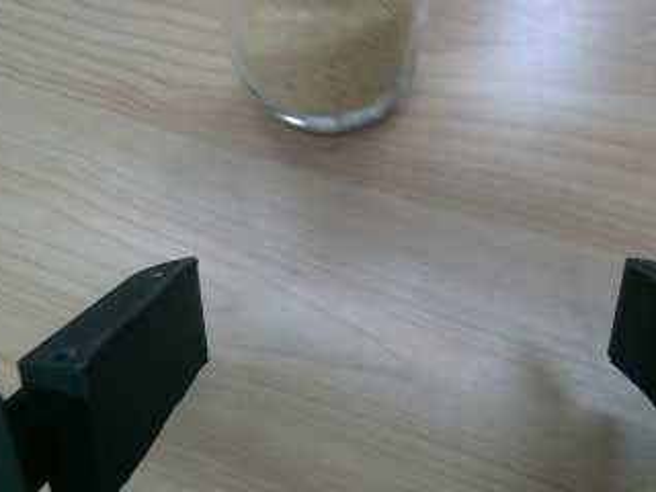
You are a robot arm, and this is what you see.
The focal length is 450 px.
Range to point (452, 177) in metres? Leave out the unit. 0.136
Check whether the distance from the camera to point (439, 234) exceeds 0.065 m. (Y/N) Y
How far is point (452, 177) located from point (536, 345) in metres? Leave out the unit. 0.056
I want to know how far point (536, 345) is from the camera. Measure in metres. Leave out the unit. 0.110
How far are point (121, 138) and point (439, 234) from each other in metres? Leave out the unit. 0.108
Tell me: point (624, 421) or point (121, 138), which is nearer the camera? point (624, 421)
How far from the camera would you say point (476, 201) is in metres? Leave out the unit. 0.132
